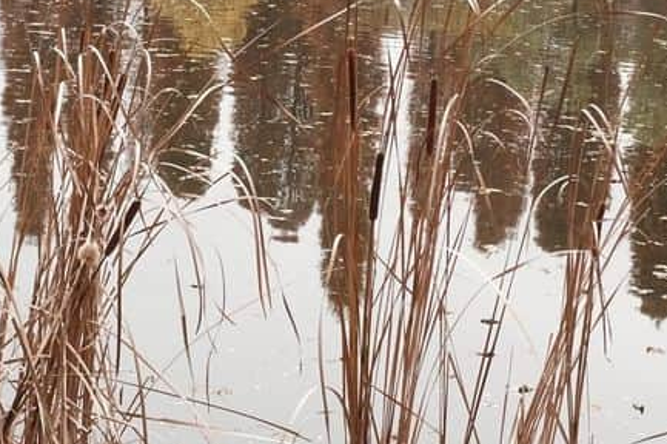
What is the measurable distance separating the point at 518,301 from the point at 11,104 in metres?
2.49

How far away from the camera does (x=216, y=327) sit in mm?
3641

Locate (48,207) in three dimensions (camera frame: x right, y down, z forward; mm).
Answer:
(-339, -18, 2102)

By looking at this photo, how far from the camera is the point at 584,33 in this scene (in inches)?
340

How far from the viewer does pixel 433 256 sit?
2.16 meters

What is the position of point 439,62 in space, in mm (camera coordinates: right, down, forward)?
(135, -203, 2194)

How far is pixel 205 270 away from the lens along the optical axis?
428 cm

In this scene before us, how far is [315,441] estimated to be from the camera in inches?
127

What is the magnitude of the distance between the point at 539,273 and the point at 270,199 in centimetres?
88

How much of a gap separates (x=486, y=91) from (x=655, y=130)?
0.84 meters

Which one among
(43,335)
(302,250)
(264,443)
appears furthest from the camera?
(302,250)

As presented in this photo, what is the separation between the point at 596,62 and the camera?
7.86 m

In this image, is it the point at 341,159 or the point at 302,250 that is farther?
the point at 302,250

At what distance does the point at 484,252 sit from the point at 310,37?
3379 millimetres

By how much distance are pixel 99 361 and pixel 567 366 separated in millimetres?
588

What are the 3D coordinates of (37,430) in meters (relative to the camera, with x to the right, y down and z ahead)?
(-0.34, 0.24, 2.03)

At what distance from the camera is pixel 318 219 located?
478 cm

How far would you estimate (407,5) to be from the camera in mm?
9338

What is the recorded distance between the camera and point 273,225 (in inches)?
186

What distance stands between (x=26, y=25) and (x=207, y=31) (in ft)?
2.76

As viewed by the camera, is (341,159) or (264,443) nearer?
(341,159)

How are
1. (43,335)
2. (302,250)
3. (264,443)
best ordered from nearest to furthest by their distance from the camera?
(43,335) → (264,443) → (302,250)
